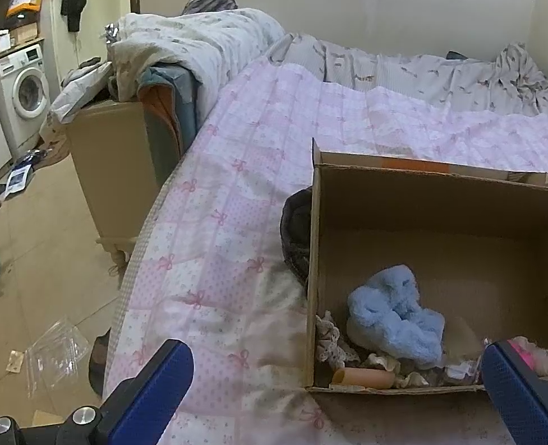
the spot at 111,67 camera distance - 770 mm.
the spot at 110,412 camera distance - 71 mm.
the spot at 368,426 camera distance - 241 mm.
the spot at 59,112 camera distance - 716 mm.
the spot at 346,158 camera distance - 453 mm.
